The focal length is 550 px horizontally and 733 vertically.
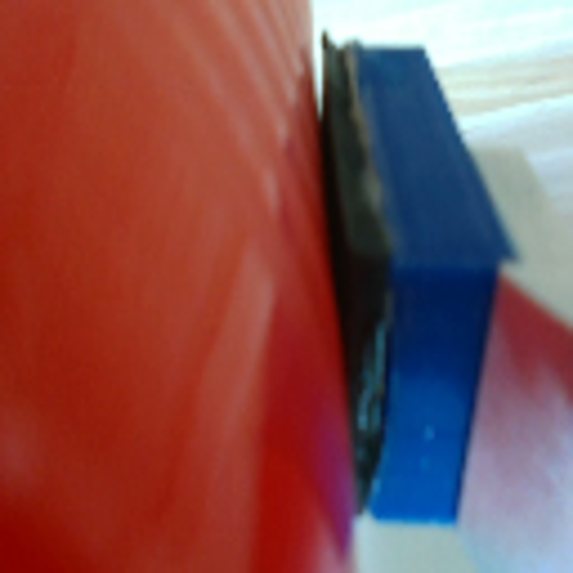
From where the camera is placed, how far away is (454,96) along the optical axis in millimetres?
396

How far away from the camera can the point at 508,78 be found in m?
0.387

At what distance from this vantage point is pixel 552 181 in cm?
43.0

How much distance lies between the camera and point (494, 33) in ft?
1.216

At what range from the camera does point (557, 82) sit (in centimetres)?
38.7

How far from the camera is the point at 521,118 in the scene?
0.403 metres

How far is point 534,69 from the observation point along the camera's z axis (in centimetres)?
38.3
